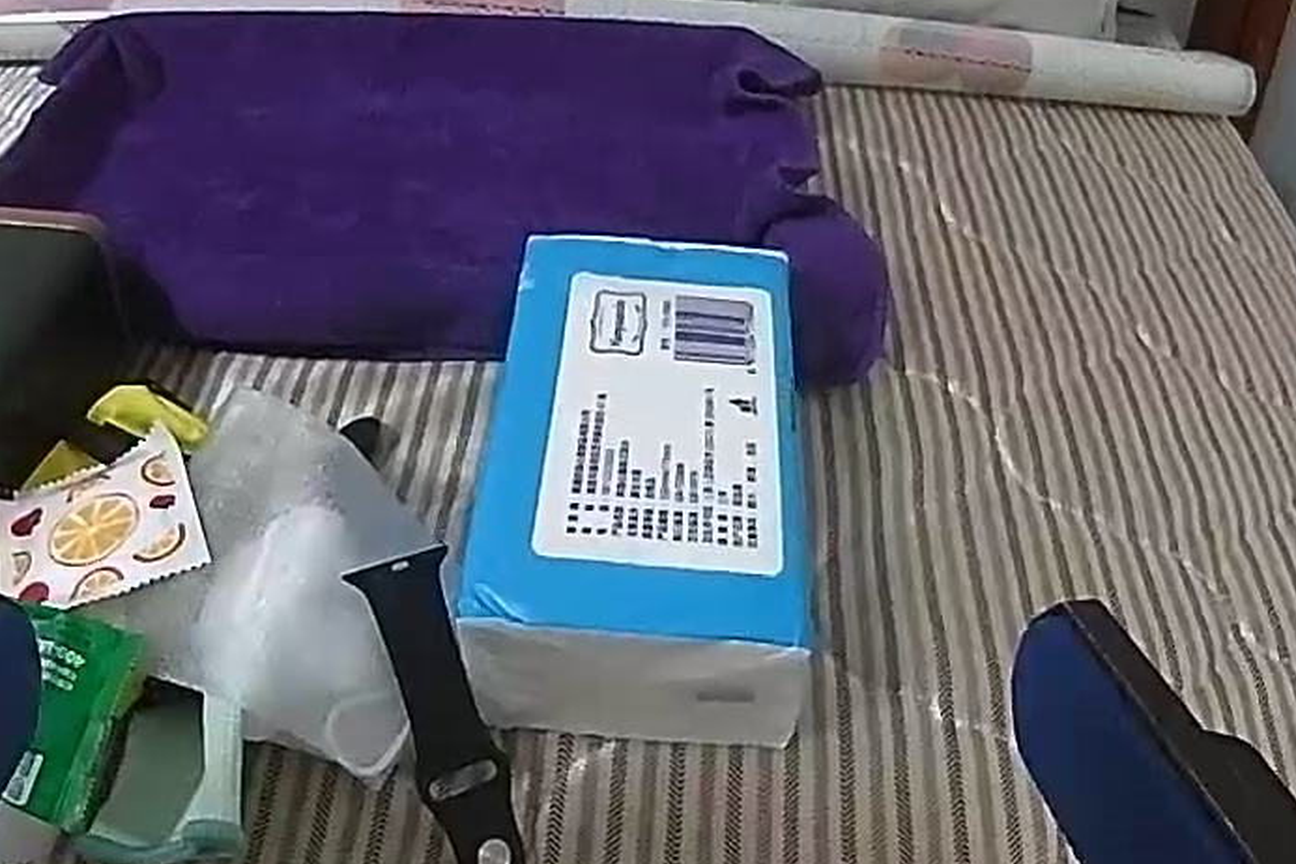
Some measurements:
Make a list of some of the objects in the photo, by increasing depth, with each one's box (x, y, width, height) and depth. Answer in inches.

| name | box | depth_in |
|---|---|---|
| clear plastic bag | [118, 387, 318, 393] | 10.9 |
| blue white box | [453, 236, 361, 510] | 11.1 |

